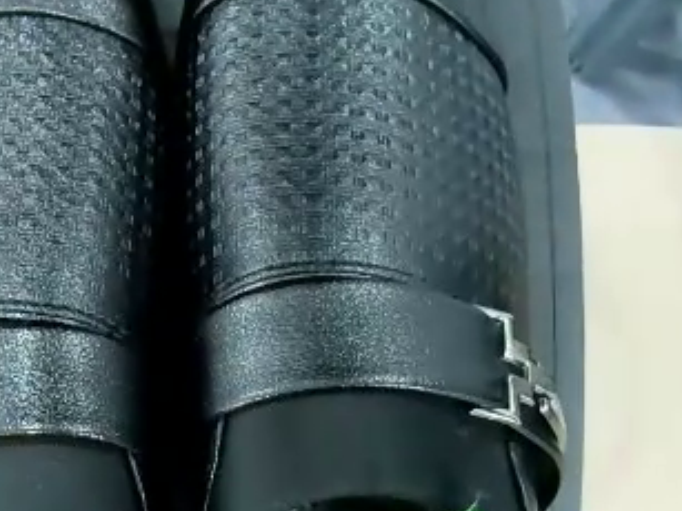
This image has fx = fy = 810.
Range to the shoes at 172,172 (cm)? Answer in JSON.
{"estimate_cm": 17.2}
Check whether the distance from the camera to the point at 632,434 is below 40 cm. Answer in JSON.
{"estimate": true}
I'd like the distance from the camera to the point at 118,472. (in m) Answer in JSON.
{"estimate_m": 0.132}
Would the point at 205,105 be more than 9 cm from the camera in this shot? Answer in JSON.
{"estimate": true}
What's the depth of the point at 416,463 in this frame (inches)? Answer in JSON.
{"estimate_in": 5.1}
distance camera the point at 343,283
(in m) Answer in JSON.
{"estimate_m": 0.142}
